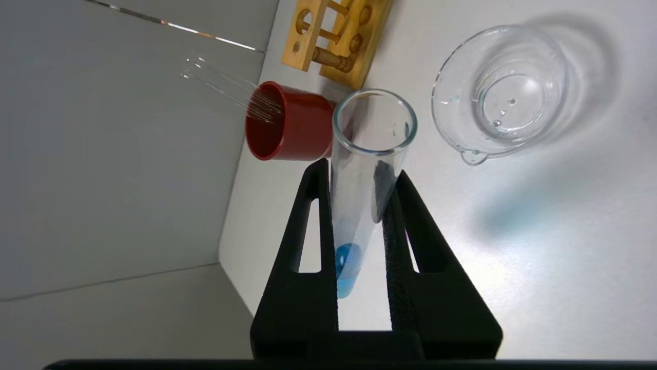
range pixel (x=589, y=16) to pixel (x=216, y=117) (centimeters) = 45.7
range pixel (x=151, y=189) to the container at (x=501, y=92) (centimeters) = 48.3
range pixel (x=449, y=156) to pixel (x=506, y=230) (centimeters) = 7.7
range pixel (x=46, y=183) to pixel (x=641, y=292) (centimeters) = 58.8
camera depth of the container at (x=501, y=92) (centimeters) = 25.8
camera proximity pixel (x=449, y=156) vs pixel (x=589, y=16) = pixel (x=589, y=16)
pixel (x=216, y=117) depth from viewpoint (centimeters) = 51.6
pixel (x=46, y=183)/pixel (x=506, y=230) closer to camera = pixel (x=506, y=230)
